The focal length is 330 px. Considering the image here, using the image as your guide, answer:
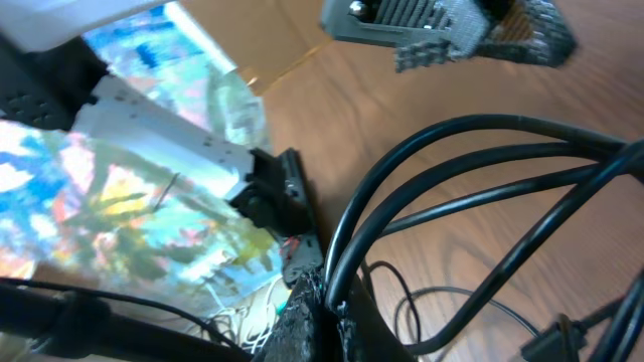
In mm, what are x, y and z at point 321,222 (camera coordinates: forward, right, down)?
(553, 4, 73)

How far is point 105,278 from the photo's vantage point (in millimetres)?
1365

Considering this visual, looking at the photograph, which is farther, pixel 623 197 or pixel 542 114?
pixel 542 114

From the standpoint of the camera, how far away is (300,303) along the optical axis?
7.7 cm

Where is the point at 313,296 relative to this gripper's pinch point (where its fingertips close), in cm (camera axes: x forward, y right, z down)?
(-1.3, -0.1, -0.6)

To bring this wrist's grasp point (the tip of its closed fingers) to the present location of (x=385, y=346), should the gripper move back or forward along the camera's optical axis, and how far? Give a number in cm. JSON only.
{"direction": "back", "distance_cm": 3.2}

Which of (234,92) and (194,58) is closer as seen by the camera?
(194,58)

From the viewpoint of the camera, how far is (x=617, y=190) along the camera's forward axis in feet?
1.127

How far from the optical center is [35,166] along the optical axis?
982 millimetres

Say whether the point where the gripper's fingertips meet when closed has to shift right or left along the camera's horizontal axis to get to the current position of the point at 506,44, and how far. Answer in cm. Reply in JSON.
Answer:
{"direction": "right", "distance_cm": 12.2}

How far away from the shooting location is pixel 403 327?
38.7 cm

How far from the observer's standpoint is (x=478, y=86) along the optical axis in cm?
52.6

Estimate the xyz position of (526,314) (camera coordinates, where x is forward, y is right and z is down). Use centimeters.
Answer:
(32.8, 21.0, 13.7)

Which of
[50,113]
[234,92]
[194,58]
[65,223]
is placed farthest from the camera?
[65,223]

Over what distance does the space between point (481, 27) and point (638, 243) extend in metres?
0.322

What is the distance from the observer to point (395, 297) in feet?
1.351

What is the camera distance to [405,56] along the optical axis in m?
0.156

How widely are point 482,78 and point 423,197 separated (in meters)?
0.233

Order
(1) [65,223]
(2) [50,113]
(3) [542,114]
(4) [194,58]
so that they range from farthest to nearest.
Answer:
(1) [65,223] > (4) [194,58] > (3) [542,114] > (2) [50,113]

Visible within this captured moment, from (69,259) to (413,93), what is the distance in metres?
1.395

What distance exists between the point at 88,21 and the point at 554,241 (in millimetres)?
487

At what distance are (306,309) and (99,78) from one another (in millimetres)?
378

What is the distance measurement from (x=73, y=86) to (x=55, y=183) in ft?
3.102

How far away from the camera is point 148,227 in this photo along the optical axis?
1243 millimetres

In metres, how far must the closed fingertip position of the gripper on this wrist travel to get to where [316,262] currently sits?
0.393

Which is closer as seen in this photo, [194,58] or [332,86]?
[332,86]

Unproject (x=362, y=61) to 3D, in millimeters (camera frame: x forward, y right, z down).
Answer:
(762, 102, -275)
